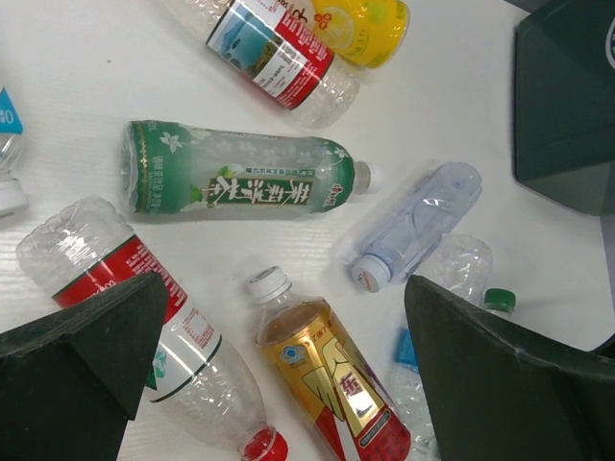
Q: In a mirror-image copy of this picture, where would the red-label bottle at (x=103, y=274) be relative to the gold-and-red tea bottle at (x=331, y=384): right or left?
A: Right
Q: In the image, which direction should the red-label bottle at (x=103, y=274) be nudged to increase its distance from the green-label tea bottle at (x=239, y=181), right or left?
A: Left
